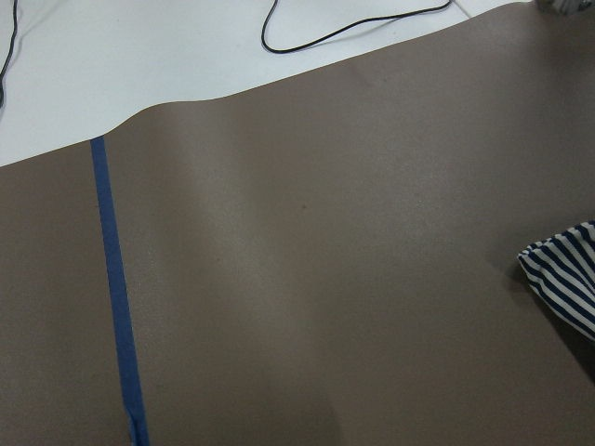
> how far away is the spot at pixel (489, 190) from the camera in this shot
Its depth is about 26.9 centimetres.
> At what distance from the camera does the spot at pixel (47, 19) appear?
About 58.8 centimetres from the camera.
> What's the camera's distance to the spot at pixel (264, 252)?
Depth: 26.0 centimetres.
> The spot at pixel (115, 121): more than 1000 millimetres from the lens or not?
no
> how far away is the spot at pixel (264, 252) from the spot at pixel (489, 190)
Straight line: 14.5 centimetres.
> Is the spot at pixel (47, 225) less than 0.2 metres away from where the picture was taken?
no
